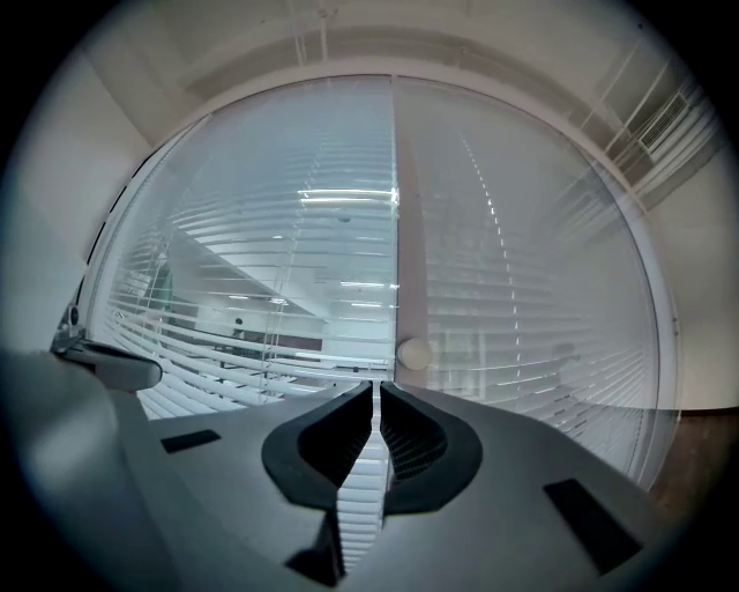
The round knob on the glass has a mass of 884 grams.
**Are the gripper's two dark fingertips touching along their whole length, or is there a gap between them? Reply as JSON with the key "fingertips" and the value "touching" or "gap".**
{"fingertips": "gap"}

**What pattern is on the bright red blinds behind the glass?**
The blinds behind the glass are white, not bright red, and they just have plain horizontal slats.

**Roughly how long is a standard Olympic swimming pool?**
A standard Olympic swimming pool is 50 metres long.

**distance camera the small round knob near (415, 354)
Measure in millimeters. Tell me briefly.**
Depth: 177 mm.

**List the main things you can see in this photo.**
Gripper, glass panels, blinds, round knob, door handle, ceiling lights, wall

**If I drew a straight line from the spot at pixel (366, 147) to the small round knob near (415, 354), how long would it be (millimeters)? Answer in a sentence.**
My estimate is 391 mm.

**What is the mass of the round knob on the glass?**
The round knob has a mass of 884 grams.

